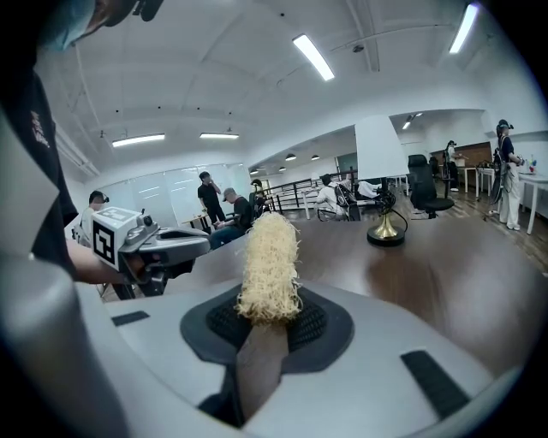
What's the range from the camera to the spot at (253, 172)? 5.37 m
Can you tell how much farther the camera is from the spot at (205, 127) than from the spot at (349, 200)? 1.54 m
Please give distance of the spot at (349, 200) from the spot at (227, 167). 4.44 m
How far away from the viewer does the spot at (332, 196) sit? 2.18 m
